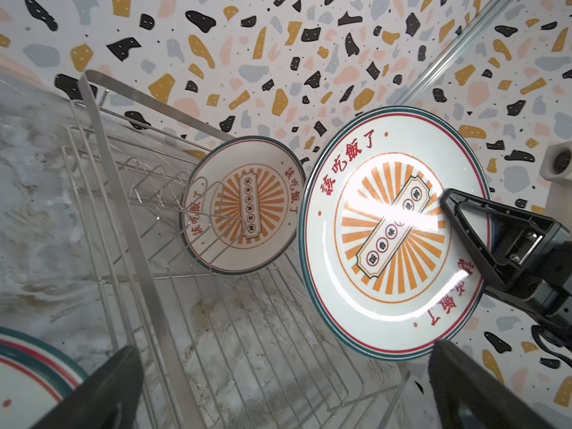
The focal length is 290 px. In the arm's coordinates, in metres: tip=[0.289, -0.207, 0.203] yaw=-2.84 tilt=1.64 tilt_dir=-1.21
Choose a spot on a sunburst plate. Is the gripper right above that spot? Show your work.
Sunburst plate: at (370, 237)
Where the gripper would land: below the image
Error right in the image: about 0.075 m
Error up in the image: about 0.138 m
Image right, in the arm's axes = (cos(yaw), sin(yaw)) = (cos(-2.84), sin(-2.84)) = (-0.955, -0.297)
Image up, in the arm's axes = (-sin(yaw), cos(yaw)) = (0.297, -0.955)
Move = error right * image right + error up * image up = 0.075 * (-0.955, -0.297) + 0.138 * (0.297, -0.955) = (-0.031, -0.154) m
New position = tip + move = (0.289, -0.207) + (-0.031, -0.154) = (0.258, -0.361) m
Length of the move = sqrt((-0.031)^2 + (-0.154)^2) = 0.157 m
Lined up (within 0.02 m)? 0.157 >= 0.02, so no
